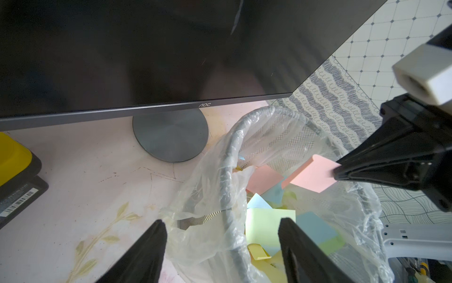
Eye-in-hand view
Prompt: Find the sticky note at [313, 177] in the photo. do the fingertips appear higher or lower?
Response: Lower.

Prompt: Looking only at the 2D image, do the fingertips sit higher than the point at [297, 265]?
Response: Yes.

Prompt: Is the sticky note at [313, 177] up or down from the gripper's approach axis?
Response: Down.

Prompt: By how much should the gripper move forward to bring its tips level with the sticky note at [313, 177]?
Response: 0.09 metres.

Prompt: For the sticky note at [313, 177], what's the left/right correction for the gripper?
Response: 0.11 metres right.

